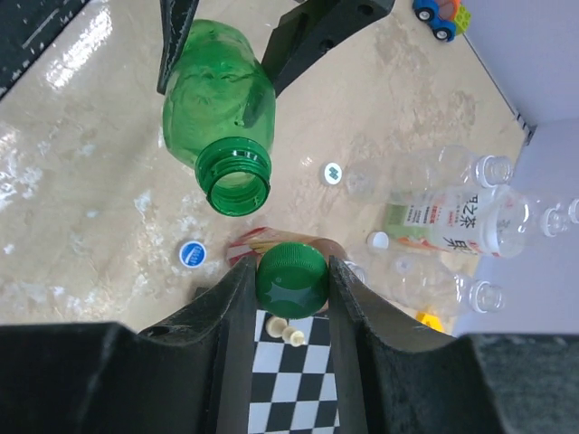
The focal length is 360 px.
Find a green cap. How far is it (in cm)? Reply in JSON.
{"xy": [292, 271], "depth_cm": 12.8}
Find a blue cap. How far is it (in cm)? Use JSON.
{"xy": [192, 252], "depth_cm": 37.5}
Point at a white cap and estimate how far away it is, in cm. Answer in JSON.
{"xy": [330, 172], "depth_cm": 47.1}
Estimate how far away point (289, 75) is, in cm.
20.8
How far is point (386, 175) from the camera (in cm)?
42.9
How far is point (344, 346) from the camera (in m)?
0.09
